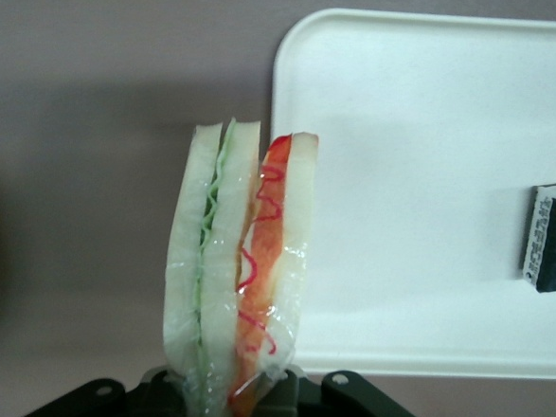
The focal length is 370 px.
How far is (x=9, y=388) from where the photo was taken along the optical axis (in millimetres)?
319

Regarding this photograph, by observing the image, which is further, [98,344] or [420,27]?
[98,344]

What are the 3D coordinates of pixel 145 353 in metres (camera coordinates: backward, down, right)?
(-0.307, 0.123, -0.112)

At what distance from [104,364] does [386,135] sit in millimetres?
293

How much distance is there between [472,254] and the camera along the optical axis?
0.273m

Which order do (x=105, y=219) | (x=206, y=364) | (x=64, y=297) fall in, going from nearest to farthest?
(x=206, y=364), (x=105, y=219), (x=64, y=297)

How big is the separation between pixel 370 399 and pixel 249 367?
36mm

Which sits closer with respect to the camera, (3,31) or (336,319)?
(3,31)

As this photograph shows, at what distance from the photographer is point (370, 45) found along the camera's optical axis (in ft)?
0.720

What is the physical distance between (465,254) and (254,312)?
218 mm

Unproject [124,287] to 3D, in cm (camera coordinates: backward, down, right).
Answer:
(-28.3, 6.1, -11.9)

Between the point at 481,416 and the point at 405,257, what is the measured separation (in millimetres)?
195

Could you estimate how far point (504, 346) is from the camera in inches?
12.04

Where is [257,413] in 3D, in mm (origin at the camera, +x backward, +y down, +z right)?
(-93, 53, -5)

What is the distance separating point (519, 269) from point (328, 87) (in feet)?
0.660

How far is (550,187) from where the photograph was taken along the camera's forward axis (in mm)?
247

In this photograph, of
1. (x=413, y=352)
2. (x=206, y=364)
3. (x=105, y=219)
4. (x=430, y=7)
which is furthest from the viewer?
(x=413, y=352)

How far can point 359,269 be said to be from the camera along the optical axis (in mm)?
276

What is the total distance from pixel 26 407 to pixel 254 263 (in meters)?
0.346

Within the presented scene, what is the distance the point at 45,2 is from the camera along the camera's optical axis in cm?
21.1

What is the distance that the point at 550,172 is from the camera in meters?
0.251

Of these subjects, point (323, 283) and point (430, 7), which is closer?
point (430, 7)

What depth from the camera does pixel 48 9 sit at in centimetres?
21.2
